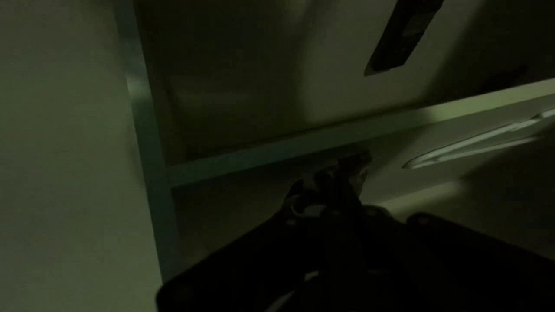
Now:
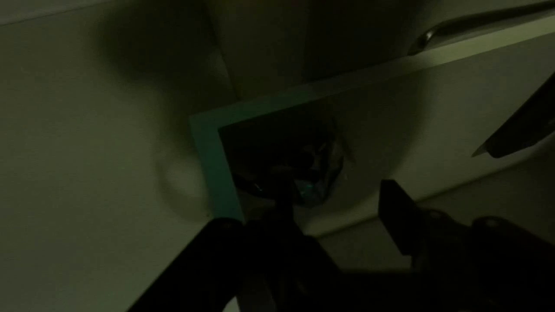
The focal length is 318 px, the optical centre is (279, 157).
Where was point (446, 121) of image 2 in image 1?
[325, 19]
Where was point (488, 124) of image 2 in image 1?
[366, 35]
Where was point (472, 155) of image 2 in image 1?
[365, 74]
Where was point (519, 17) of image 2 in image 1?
out of view
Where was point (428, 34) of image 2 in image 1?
out of view
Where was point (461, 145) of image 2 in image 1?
[350, 55]
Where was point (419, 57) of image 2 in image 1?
out of view
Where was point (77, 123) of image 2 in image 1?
out of view
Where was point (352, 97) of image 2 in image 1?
out of view
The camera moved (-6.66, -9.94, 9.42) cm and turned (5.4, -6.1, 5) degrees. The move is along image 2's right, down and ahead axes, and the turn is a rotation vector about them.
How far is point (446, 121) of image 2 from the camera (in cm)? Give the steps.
Same point in image 1: (325, 19)
Lens distortion: small
Without the rotation = (325, 19) rotated by (-5.4, 6.1, -5) degrees = (347, 46)
Disparity in x = 347 - 446 = -99 px
Pixels from centre = 347 - 279 = 68 px
Depth = (focal length · move right - pixels from centre · move ahead) / disparity = (318 · (-6.66) - 68 · 9.42) / (-99) = (-2117.88 - 640.56) / (-99) = -2758.44 / (-99) = 27.9 cm
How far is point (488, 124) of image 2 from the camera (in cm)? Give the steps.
Same point in image 1: (366, 35)
Lens distortion: small
Without the rotation = (366, 35) rotated by (-5.4, 6.1, -5) degrees = (390, 56)
Disparity in x = 390 - 488 = -98 px
Pixels from centre = 390 - 279 = 111 px
Depth = (focal length · move right - pixels from centre · move ahead) / disparity = (318 · (-6.66) - 111 · 9.42) / (-98) = (-2117.88 - 1045.62) / (-98) = -3163.5 / (-98) = 32.3 cm
